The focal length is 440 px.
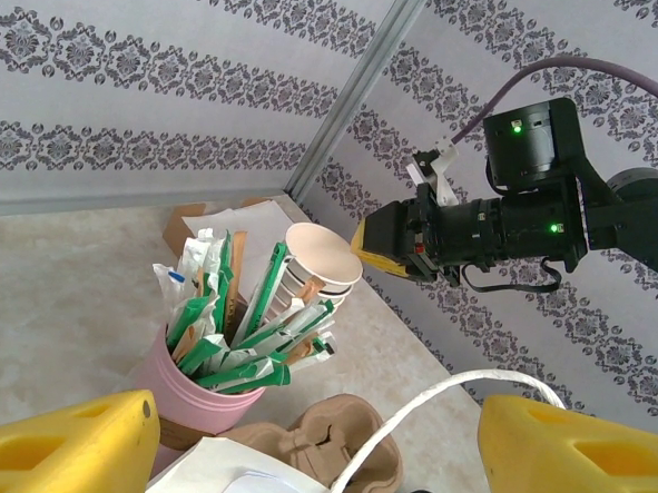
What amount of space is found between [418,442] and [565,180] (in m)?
0.43

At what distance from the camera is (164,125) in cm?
65.6

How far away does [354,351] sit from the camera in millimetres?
689

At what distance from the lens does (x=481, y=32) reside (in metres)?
0.73

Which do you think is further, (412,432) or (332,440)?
(412,432)

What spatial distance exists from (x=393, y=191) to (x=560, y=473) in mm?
829

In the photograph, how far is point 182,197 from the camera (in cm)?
78.1

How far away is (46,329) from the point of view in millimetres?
450

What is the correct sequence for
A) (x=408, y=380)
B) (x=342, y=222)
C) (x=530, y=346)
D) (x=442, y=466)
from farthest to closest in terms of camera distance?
1. (x=342, y=222)
2. (x=530, y=346)
3. (x=408, y=380)
4. (x=442, y=466)

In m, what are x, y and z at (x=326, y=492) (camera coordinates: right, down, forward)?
(-0.001, 0.106, 0.186)

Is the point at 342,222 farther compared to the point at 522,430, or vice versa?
the point at 342,222

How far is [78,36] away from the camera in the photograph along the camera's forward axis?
0.49 meters

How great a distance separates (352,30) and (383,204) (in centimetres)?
32.6

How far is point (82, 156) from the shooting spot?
0.60 m

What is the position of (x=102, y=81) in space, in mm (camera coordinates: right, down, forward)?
(-286, -208, 543)

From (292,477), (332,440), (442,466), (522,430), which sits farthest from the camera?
(442,466)

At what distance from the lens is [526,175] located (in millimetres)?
347

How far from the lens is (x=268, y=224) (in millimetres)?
733

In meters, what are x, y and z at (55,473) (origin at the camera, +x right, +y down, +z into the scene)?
(-0.038, 0.032, 0.059)

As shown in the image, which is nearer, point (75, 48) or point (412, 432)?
point (75, 48)

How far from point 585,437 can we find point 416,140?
803 millimetres

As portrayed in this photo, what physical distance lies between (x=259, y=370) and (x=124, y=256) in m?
0.38

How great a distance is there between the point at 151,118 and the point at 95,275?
246 mm
